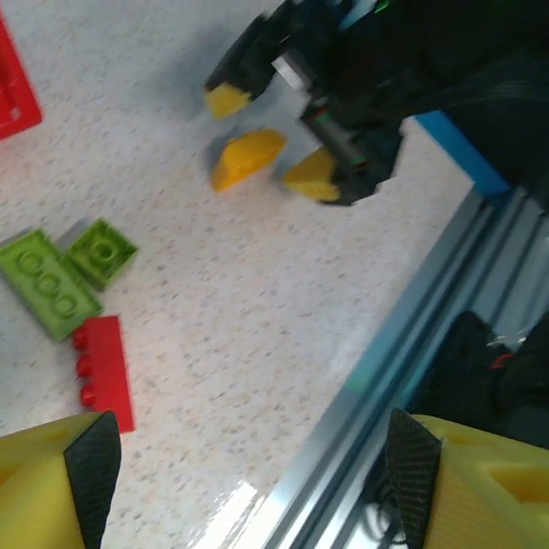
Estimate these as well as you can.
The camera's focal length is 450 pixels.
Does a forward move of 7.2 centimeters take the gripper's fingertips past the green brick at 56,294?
No
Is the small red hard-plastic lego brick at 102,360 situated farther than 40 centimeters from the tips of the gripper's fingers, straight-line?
No
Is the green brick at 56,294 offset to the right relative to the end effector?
No
